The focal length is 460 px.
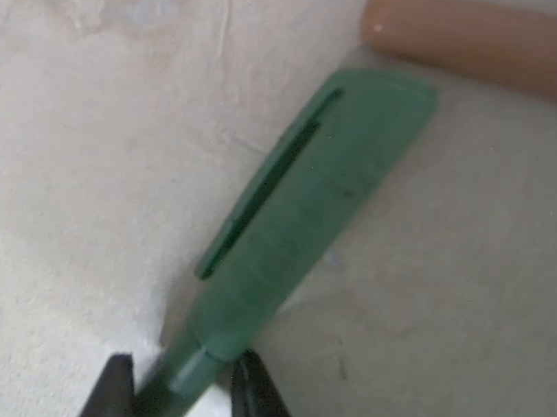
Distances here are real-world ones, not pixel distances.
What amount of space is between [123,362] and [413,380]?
0.053 metres

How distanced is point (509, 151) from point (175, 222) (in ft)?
0.204

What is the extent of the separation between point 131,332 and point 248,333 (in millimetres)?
33

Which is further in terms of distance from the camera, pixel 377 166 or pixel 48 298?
pixel 48 298

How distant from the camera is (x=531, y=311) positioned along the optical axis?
8.9 centimetres

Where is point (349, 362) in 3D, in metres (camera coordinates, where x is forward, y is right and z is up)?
(0.099, 0.012, -0.026)

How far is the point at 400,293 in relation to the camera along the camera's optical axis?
0.093m

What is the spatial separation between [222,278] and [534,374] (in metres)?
0.053

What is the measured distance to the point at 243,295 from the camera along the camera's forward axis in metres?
0.090

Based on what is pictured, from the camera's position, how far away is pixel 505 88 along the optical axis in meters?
0.079

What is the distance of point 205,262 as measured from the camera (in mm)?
100

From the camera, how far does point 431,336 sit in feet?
0.308

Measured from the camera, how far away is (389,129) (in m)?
0.079

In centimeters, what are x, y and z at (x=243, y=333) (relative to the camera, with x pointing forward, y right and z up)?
(9.3, -0.8, -2.2)

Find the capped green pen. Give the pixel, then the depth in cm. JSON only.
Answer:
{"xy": [289, 216], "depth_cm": 8.5}

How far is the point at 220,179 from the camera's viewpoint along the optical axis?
0.312 feet

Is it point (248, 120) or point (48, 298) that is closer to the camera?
point (248, 120)
